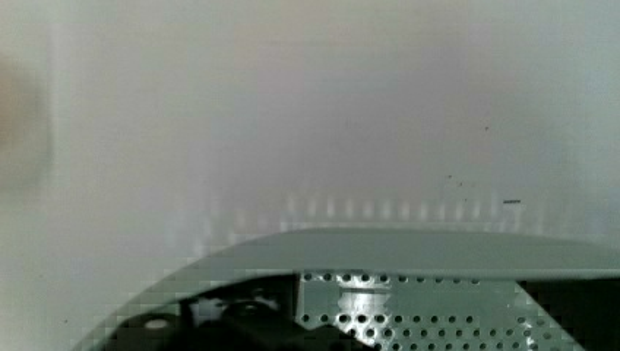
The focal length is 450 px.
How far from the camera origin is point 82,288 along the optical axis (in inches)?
7.65

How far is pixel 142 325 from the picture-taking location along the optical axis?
3.72 inches

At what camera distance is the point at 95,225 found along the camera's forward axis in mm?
193

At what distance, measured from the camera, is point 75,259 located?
194 mm

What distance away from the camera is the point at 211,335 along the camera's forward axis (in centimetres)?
10.1

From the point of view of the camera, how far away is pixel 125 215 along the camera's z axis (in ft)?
0.633

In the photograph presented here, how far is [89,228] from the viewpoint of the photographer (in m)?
0.194

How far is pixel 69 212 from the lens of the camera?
19.5 centimetres
